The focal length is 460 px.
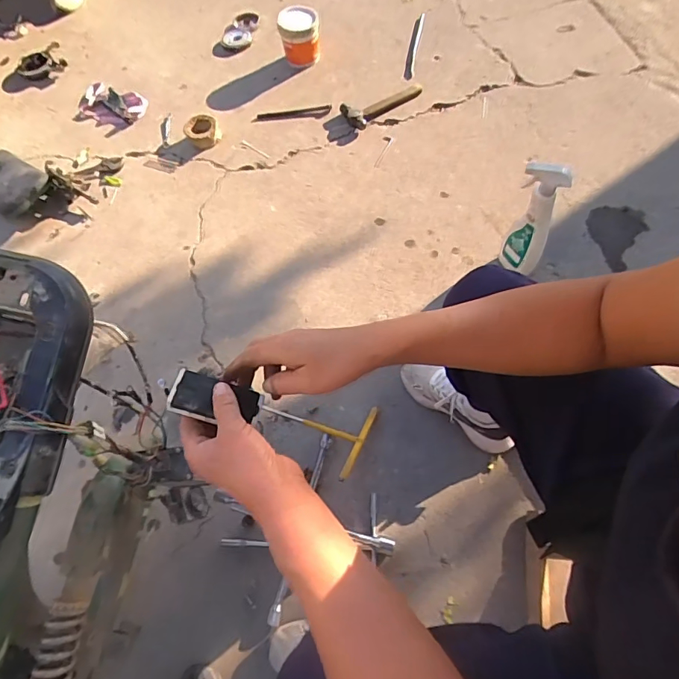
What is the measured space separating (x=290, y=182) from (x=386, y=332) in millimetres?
947

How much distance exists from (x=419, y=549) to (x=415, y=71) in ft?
4.342

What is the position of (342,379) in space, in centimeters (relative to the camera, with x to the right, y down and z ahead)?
(0.3, 3.6, 41.0)

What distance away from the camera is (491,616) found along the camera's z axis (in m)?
0.767

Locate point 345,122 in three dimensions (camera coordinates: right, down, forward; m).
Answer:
(0.016, -0.617, 1.306)

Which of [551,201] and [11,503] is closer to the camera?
[11,503]

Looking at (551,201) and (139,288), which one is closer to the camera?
(551,201)

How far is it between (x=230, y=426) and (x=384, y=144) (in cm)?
111.5

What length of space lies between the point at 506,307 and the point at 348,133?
1052 millimetres

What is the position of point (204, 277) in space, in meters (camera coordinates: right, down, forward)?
(-0.334, -0.155, 1.139)

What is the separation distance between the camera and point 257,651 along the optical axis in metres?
0.783

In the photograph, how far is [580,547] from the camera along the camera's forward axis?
46.6 centimetres

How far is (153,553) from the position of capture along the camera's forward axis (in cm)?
85.3

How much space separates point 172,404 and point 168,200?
0.994m

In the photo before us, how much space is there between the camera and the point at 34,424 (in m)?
0.444

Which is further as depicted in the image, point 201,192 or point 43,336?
point 201,192

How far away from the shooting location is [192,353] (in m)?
1.065

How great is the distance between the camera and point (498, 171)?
45.85 inches

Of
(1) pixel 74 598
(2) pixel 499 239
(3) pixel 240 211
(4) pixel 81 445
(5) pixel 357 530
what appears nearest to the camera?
(4) pixel 81 445

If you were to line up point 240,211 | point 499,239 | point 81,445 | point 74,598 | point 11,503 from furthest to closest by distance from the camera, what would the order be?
point 240,211 → point 499,239 → point 74,598 → point 81,445 → point 11,503

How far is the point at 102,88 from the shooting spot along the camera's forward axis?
144.1 cm

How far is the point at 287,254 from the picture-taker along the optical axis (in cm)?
115.4

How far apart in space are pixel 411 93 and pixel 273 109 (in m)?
0.410
